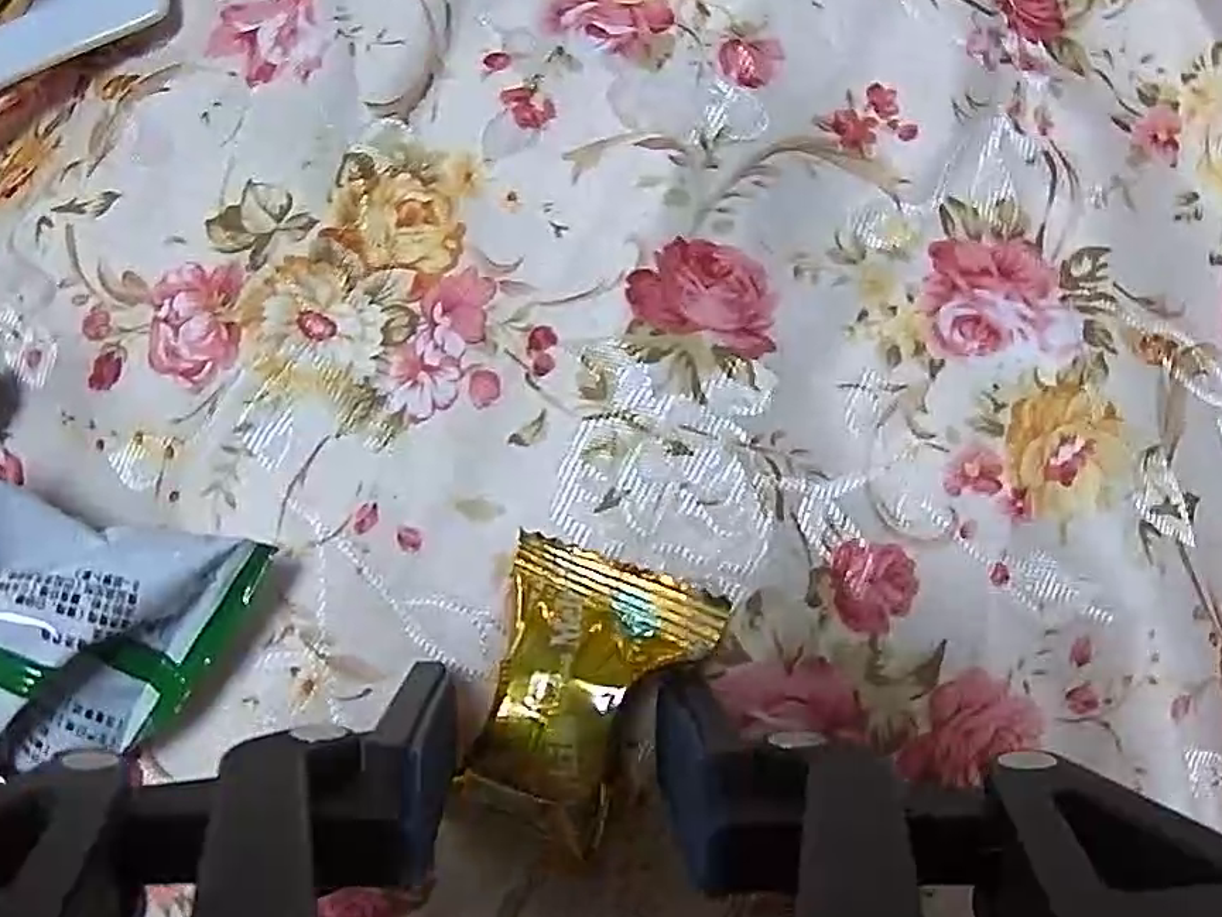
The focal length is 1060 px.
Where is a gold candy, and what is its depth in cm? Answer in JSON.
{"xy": [588, 683], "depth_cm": 13.9}
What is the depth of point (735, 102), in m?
0.193
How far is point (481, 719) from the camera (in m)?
0.160
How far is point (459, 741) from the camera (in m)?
0.157
